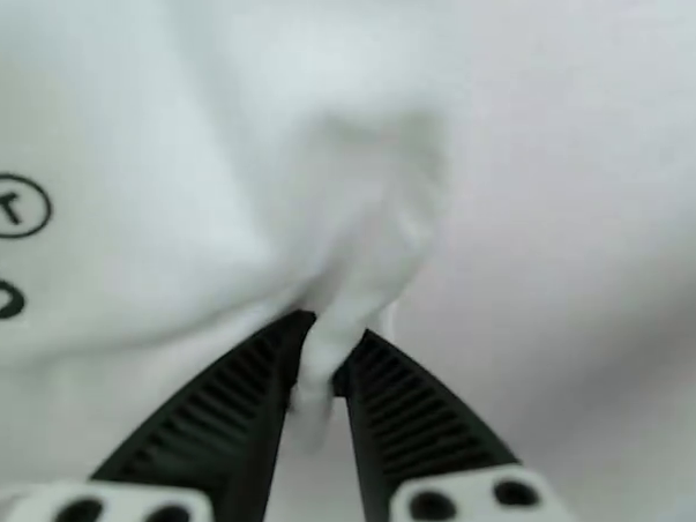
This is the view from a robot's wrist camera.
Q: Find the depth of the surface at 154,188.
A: 12.1 centimeters
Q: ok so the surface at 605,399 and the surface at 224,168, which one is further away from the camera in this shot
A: the surface at 605,399
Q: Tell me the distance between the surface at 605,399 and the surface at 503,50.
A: 10.6 centimeters
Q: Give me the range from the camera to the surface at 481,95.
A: 11.3 centimeters
